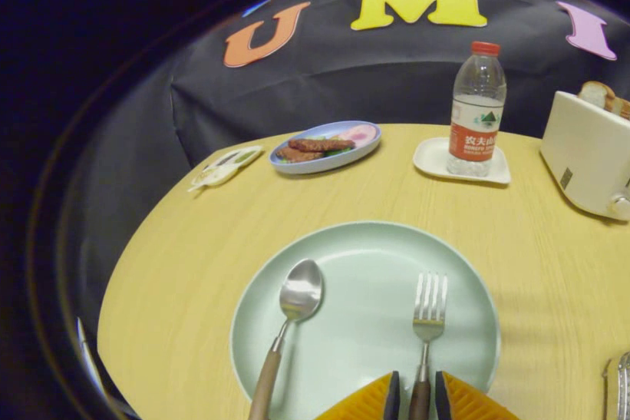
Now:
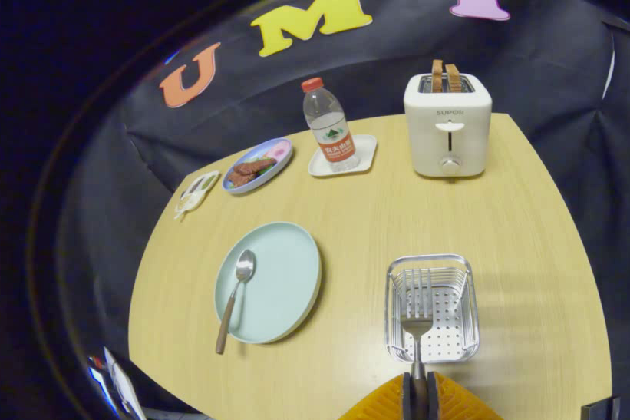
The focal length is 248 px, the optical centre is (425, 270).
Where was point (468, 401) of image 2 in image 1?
on the gripper
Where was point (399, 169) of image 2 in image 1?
[544, 193]
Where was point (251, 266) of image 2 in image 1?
[314, 295]
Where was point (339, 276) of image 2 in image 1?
[510, 342]
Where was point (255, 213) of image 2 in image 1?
[320, 204]
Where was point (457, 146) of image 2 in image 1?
out of view
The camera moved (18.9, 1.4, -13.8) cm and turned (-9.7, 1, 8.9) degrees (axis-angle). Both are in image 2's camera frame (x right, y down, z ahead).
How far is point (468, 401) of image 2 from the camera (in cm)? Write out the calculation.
In image 1: it moves with the camera, so can't triangulate
Estimated depth ≈ 10.2 cm
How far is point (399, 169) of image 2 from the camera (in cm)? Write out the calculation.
In image 1: (544, 193)
Lens distortion: too large to triangulate
Estimated depth ≈ 42.2 cm
